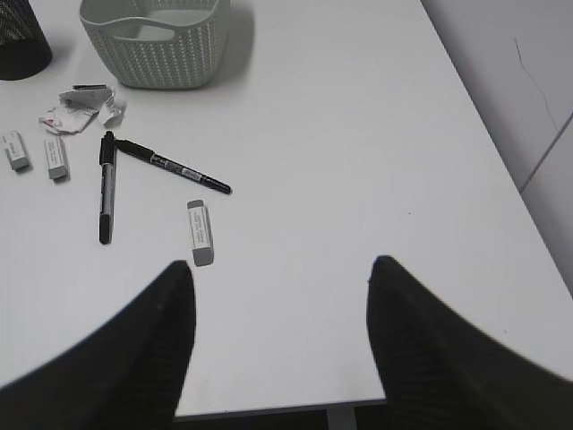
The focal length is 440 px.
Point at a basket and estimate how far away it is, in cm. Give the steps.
Pixel: (156, 44)
Edge pixels: (93, 44), (224, 44)
Size in pixels = 224 - 93 = 131 px
Actual size ~ 14.1 cm
Distance = focal length * actual size / size in pixels = 440 * 14.1 / 131 = 47.4 cm
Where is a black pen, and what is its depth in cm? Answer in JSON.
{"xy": [126, 147], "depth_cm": 46.2}
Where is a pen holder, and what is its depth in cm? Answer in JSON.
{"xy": [24, 48], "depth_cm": 52.7}
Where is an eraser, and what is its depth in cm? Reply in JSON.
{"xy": [14, 148], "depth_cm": 45.5}
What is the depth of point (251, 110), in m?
0.505
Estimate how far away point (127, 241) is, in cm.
39.8
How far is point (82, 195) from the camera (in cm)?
43.0
